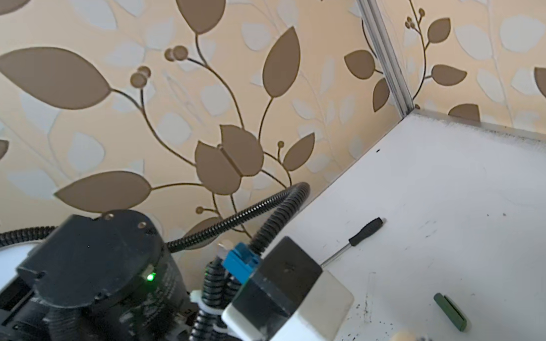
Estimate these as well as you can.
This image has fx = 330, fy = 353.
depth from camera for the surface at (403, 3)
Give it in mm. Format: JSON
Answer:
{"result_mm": 694}
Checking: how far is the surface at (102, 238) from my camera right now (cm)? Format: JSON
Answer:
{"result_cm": 20.8}
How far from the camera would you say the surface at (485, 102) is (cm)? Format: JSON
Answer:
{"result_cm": 64.3}
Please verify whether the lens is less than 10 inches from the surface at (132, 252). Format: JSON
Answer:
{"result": true}
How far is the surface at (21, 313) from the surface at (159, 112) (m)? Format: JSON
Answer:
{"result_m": 0.512}
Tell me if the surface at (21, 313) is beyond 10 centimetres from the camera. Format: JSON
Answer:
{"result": true}
